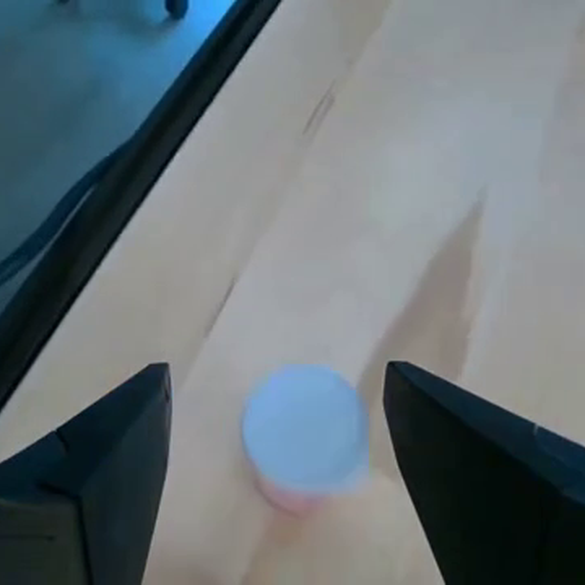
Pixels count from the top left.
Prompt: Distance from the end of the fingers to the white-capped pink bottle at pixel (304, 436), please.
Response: Roughly 0.011 metres.

